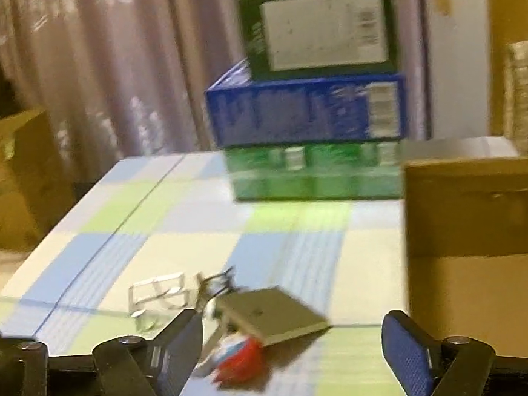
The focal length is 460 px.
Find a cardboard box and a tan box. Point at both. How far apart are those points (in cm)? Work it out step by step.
Cardboard box: pixel (335, 107), depth ≈ 59.5 cm
Tan box: pixel (6, 189), depth ≈ 117.1 cm
Gap in the image plane ≈ 91.8 cm
Depth gap = 117.1 - 59.5 = 57.6 cm
Distance = sqrt(gap in the image plane^2 + depth gap^2) = sqrt(91.8^2 + 57.6^2) = 108.4 cm
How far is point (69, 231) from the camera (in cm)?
71.3
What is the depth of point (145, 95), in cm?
174.0
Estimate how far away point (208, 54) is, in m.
1.578
